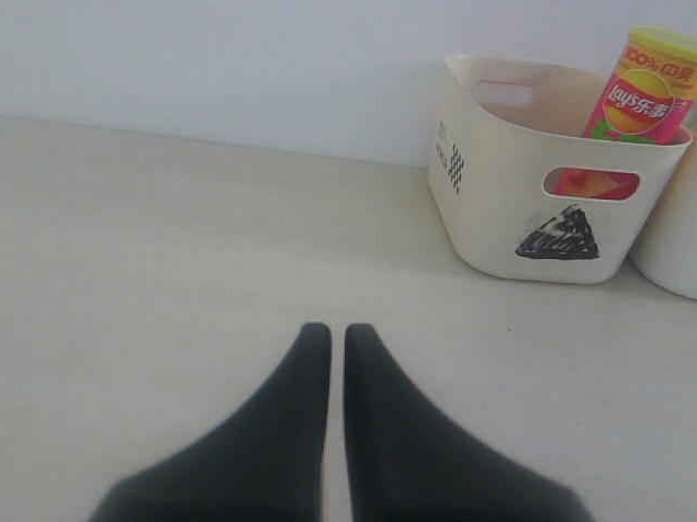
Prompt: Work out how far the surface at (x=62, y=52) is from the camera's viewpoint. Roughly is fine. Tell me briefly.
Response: Approximately 46 cm.

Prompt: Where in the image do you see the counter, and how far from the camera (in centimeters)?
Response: (x=162, y=272), 33 cm

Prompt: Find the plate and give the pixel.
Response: I can't tell, because I don't see any plate.

